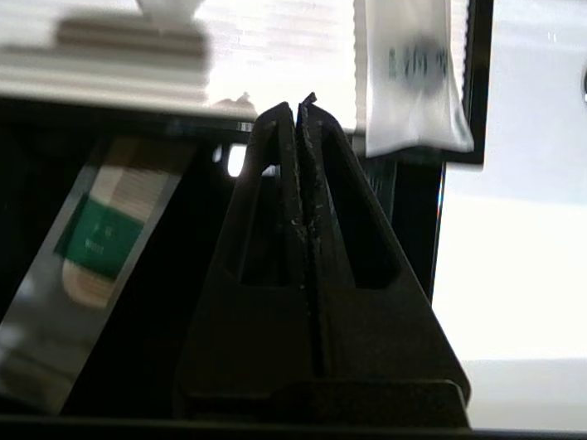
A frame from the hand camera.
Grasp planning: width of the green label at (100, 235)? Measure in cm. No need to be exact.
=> 3
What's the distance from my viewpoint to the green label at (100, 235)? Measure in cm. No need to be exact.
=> 22
